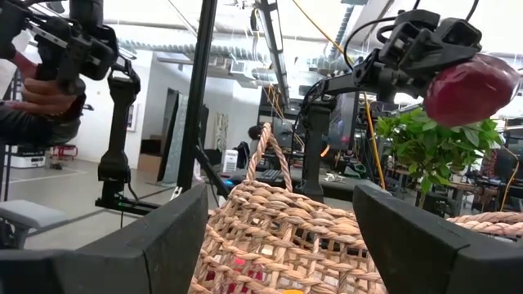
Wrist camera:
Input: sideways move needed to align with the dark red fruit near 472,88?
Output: right 245 mm
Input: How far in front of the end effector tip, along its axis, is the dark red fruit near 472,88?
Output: approx. 226 mm
